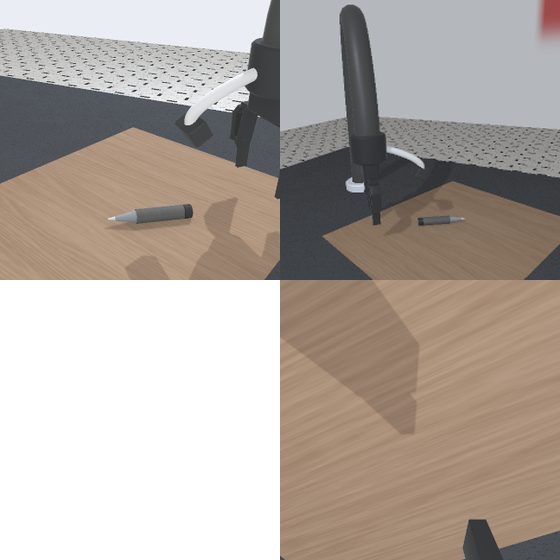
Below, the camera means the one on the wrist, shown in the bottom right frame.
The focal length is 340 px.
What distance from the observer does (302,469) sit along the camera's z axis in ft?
0.473

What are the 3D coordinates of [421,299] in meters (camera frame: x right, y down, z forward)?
(0.000, -0.040, 0.112)

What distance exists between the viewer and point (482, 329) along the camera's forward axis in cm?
12.1

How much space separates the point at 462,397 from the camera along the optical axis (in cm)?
13.6

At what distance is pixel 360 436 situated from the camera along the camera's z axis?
0.139 m

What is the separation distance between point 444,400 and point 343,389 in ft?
0.130

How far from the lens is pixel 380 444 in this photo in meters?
0.143

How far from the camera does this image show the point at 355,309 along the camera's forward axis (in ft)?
0.361

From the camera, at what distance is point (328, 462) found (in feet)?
0.473

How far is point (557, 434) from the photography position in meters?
0.153

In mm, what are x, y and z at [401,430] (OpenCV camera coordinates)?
(-8, 4, 140)

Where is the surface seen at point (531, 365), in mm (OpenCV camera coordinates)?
(41, -20, 132)

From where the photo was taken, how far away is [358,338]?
0.116 metres

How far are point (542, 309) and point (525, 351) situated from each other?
0.050 feet
